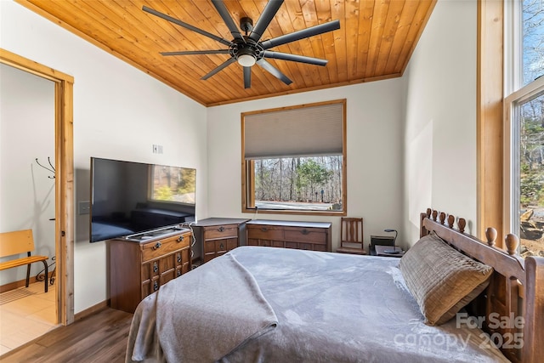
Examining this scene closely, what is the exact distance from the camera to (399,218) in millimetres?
3309

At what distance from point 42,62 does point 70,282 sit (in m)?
2.07

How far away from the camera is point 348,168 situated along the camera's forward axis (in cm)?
354

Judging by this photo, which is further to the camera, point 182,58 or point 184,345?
point 182,58

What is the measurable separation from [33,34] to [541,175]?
3.66 metres

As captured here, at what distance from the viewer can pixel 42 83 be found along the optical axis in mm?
3176

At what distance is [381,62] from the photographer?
2979mm

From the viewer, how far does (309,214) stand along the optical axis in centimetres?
372

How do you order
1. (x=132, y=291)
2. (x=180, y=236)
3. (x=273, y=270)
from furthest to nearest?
(x=180, y=236)
(x=132, y=291)
(x=273, y=270)

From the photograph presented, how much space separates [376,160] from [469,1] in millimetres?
2167

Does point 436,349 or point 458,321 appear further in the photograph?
point 458,321

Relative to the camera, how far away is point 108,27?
7.49 ft

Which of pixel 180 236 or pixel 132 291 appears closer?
pixel 132 291

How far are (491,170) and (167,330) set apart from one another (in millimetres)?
1952

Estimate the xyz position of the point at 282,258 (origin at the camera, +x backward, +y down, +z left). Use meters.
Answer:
(-2.08, 0.69, -0.10)

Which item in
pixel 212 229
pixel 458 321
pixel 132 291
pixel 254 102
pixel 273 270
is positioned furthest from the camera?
pixel 254 102

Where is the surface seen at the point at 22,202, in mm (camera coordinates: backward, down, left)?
(-3129, 287, 3373)

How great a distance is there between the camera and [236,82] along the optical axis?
11.4 feet

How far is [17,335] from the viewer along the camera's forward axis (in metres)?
2.05

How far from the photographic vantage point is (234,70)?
3.14 metres

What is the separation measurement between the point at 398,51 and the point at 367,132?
42.4 inches

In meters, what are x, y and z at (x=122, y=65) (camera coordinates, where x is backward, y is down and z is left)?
(-2.80, -1.40, 1.81)

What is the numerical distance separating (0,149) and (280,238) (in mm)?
3845
